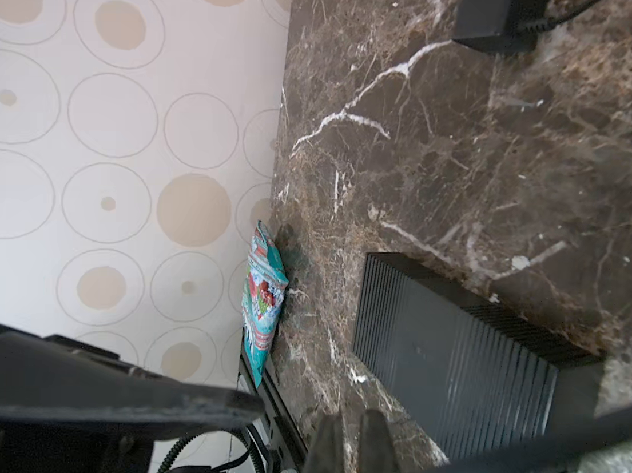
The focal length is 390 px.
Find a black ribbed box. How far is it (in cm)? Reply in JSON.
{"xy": [485, 377], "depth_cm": 16.1}
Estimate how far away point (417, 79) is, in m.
0.264
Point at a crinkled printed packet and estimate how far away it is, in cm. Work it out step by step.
Pixel: (264, 284)
Opposite edges: (251, 372), (272, 242)
Apparent size = sqrt((272 - 251)^2 + (372 - 242)^2) = 132 px
True size: about 16.6 cm
Depth = focal length * true size / apparent size = 390 * 16.6 / 132 = 49.0 cm
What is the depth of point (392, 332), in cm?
22.1
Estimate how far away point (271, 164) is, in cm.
62.3
